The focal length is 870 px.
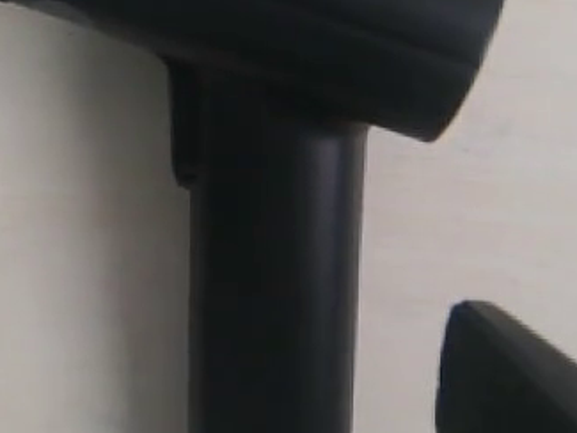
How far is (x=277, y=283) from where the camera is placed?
193mm

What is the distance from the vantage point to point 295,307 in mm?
195

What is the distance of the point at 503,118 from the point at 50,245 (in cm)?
12.0

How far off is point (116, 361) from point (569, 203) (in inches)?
4.78

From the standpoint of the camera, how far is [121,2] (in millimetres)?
155

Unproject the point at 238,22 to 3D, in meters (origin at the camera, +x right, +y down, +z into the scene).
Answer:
(-0.009, -0.035, 0.155)

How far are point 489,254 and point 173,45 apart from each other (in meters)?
0.10

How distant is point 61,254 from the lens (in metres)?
0.23

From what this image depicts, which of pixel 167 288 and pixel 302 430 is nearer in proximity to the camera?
pixel 302 430

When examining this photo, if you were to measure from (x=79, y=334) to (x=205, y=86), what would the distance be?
0.09 m

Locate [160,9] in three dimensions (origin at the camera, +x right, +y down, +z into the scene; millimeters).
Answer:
(-23, -38, 155)

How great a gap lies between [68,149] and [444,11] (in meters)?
0.11

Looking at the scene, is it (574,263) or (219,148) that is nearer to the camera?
(219,148)

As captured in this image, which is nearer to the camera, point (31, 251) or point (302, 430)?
point (302, 430)

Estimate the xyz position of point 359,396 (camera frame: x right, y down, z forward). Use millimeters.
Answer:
(17, 45, 235)

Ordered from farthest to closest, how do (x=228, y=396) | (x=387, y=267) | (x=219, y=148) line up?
(x=387, y=267) → (x=228, y=396) → (x=219, y=148)

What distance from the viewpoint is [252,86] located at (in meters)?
0.17

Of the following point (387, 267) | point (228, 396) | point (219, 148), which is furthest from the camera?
point (387, 267)

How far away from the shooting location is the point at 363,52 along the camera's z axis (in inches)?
6.15

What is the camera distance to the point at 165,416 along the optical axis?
0.783ft

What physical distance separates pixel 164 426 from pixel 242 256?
2.77 inches

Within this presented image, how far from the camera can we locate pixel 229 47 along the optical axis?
15.9 cm

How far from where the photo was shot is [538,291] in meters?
0.23
